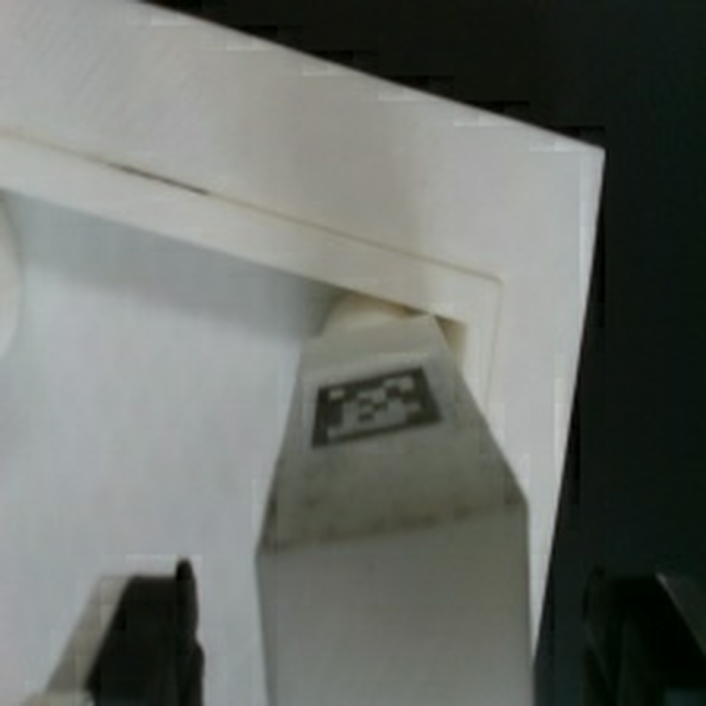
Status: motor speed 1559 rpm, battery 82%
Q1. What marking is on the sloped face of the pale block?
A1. A black-and-white square-patterned tag

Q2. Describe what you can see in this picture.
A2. A pale block with a tapered top sits at the inside corner of a white, raised-edge panel, with dark gripper fingers at the lower edges and a dark background.

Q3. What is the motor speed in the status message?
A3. 1559 rpm

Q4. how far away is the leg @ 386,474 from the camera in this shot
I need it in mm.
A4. Around 67 millimeters.

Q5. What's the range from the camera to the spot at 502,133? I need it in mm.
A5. Around 113 millimeters.

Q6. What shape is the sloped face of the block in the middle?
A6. It is a trapezoid that narrows toward the top.

